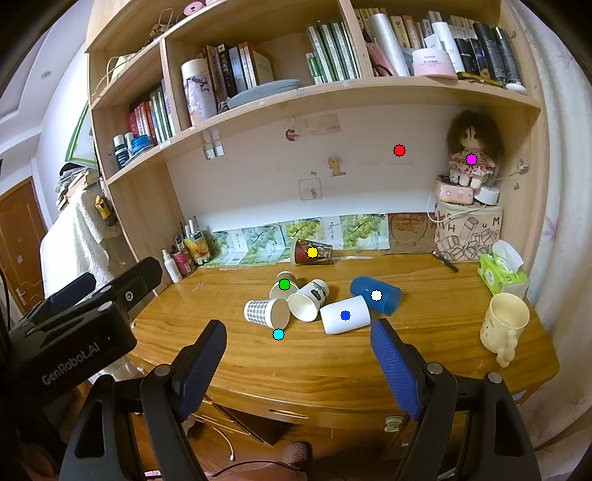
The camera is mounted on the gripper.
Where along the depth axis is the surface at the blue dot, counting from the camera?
16.4in

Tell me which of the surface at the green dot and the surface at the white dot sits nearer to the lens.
the surface at the white dot

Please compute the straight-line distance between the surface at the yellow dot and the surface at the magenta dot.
20.5in

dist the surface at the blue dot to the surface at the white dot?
3.0in

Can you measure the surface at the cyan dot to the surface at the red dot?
22.9in

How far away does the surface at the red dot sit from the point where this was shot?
21.7in

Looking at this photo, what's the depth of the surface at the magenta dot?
16.3in

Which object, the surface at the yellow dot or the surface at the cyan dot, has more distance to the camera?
the surface at the yellow dot

